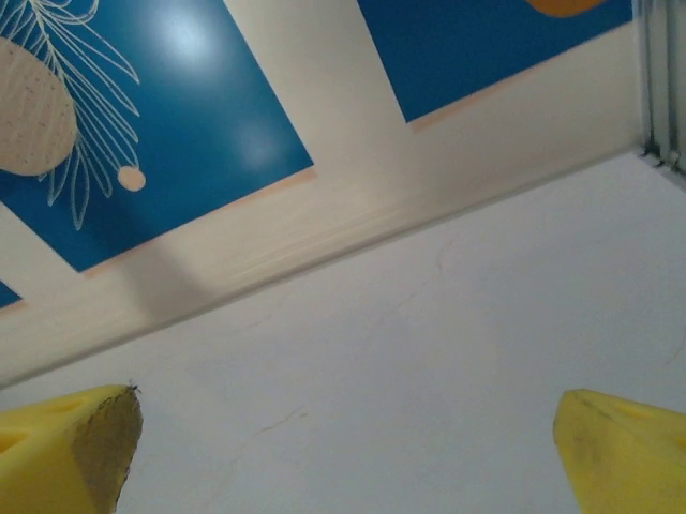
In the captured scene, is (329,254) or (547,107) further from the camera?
(329,254)

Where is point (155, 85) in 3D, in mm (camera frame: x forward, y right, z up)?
(478, -212, 197)

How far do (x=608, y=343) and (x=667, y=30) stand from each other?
32.6 centimetres

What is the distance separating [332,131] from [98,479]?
466 mm

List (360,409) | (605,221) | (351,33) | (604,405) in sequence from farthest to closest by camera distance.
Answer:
(351,33)
(605,221)
(360,409)
(604,405)

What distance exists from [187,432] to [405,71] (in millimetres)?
464

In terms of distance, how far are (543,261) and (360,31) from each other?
11.91 inches

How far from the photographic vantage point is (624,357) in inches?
12.13

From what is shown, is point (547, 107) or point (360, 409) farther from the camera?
point (547, 107)

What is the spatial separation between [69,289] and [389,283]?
0.516 meters

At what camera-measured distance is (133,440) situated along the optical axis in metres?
0.093

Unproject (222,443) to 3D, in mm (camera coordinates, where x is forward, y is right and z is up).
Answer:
(423, -120, -189)

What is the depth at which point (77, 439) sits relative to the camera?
74mm

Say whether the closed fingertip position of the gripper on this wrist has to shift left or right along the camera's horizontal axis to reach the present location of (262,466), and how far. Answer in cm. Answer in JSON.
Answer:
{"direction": "left", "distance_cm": 7.3}

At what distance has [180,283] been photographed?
0.646 metres

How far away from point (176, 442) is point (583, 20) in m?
0.618

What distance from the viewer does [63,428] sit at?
0.071 metres

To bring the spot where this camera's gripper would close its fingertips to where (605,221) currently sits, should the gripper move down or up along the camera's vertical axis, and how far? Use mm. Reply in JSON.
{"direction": "up", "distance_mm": 69}

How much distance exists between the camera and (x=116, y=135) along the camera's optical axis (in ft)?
1.687

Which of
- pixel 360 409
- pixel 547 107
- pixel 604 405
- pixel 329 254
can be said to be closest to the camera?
pixel 604 405

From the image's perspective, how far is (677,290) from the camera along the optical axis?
32.8 centimetres

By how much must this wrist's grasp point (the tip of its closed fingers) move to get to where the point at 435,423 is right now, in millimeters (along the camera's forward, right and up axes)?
(243, 75, -100)

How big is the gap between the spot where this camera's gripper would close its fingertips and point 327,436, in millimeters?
307

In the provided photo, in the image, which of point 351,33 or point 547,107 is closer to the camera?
point 351,33

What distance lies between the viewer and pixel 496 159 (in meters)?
0.514

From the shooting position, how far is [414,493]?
304 millimetres

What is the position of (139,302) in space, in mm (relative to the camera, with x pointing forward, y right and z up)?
(670, -321, -73)
